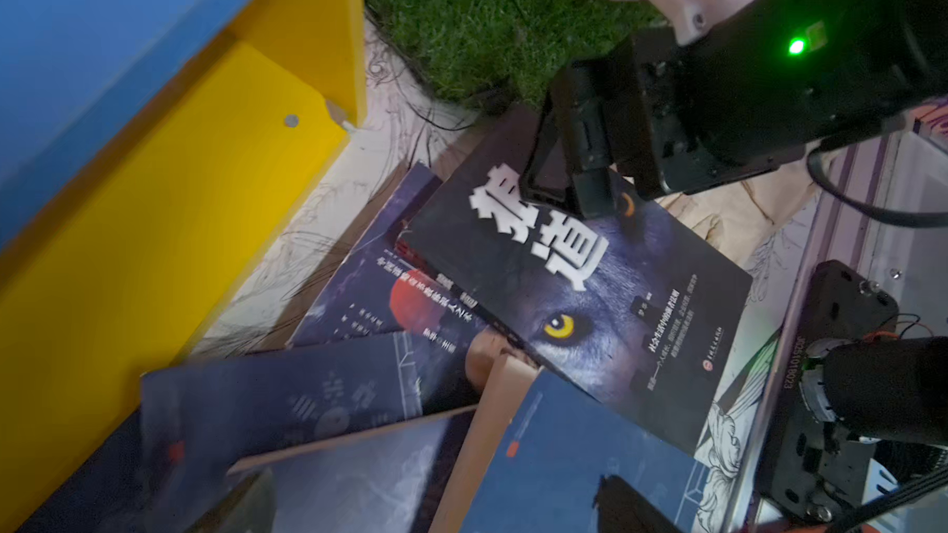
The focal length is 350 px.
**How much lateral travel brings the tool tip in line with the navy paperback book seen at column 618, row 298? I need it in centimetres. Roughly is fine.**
12 cm to the right

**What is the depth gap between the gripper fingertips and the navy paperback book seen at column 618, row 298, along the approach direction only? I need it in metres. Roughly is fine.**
0.15 m

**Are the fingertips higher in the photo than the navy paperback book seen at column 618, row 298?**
no

